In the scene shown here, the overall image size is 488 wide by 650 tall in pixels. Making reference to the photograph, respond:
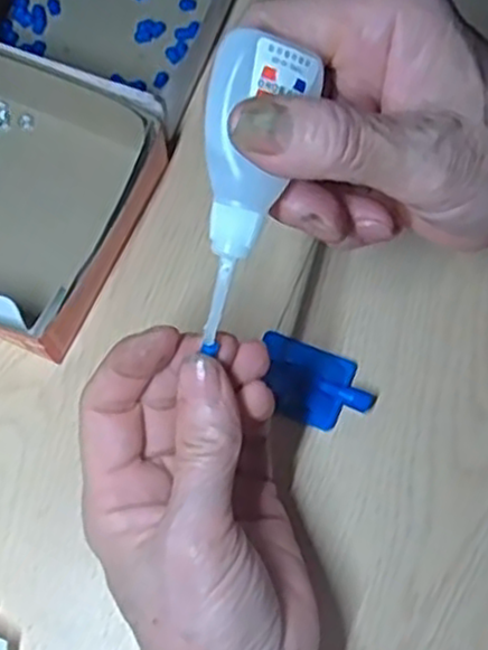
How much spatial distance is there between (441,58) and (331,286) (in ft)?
0.466

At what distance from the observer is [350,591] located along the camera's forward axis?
0.335 metres

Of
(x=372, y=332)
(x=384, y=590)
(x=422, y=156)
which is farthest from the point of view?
(x=372, y=332)

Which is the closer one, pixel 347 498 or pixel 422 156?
pixel 422 156

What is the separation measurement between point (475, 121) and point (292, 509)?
179 millimetres

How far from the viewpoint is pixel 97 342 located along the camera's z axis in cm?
37.9

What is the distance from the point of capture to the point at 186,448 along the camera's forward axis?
26.7 cm

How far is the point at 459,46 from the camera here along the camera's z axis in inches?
10.01

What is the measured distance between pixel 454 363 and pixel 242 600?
16.5 centimetres

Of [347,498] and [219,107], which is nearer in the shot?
[219,107]

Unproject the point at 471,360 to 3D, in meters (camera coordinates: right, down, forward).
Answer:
(0.106, 0.017, 0.367)

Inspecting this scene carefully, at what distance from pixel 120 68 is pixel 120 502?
0.785ft

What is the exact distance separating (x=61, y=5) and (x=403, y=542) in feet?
1.055

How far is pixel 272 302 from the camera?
1.235 feet

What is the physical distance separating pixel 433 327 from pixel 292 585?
0.146 meters

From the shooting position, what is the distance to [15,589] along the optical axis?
33.7cm

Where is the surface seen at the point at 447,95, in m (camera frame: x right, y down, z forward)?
(0.063, -0.070, 0.254)

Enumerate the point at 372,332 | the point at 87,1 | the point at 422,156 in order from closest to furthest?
the point at 422,156 < the point at 372,332 < the point at 87,1

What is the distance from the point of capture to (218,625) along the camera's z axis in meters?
0.254

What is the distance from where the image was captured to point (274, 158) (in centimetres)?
24.0

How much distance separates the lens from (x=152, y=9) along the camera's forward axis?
431 mm

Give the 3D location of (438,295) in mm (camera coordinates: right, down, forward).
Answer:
(91, -13, 375)

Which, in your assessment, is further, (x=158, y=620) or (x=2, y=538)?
(x=2, y=538)
